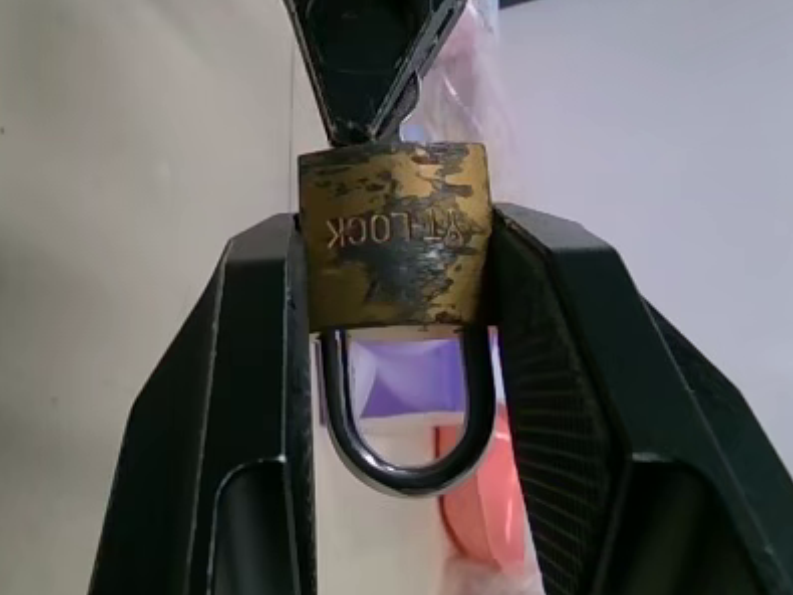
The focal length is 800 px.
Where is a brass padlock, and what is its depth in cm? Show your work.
Pixel: (392, 240)
Opposite edges: (394, 143), (401, 493)
Size in pixels = sqrt((401 - 394)**2 + (493 - 143)**2) = 350 px
Real size ~ 4.5 cm
Distance from the camera = focal length * real size / size in pixels = 800 * 4.5 / 350 = 10.3 cm
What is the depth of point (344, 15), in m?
0.11
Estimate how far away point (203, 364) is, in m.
0.07
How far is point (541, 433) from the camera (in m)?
0.08
